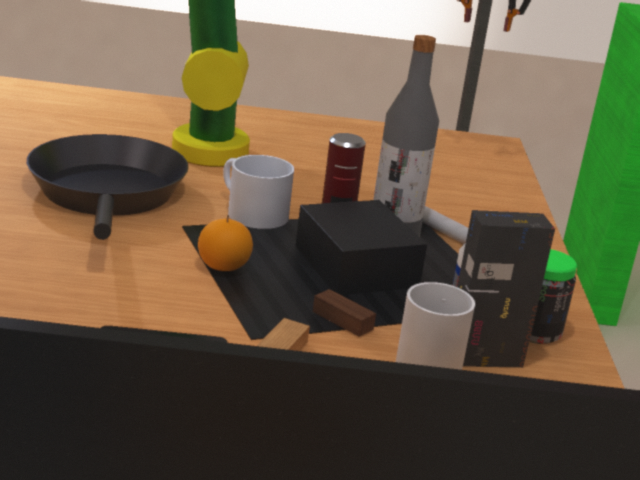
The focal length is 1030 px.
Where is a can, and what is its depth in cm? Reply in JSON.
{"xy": [343, 168], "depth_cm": 149.7}
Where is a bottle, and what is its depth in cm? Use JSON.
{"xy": [409, 141], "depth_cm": 143.4}
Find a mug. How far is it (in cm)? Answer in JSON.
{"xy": [433, 329], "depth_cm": 111.0}
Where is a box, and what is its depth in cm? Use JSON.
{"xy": [360, 246], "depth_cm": 133.9}
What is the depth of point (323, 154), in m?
1.822
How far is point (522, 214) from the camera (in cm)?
118.8
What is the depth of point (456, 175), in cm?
180.2
